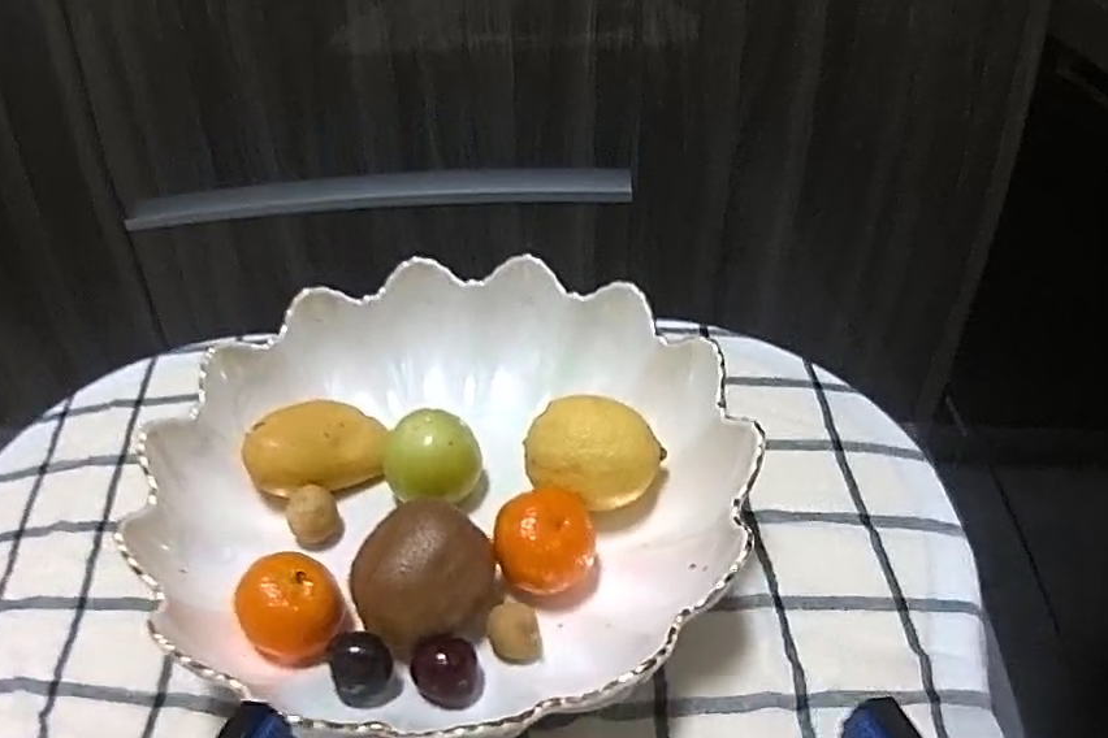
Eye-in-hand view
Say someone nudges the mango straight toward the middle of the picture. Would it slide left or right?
right

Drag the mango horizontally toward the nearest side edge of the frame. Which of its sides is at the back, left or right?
right

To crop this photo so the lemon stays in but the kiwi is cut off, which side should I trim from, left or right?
left

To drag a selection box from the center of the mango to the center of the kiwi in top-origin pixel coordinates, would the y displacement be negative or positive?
positive

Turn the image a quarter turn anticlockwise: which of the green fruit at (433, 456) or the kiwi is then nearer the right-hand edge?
the kiwi

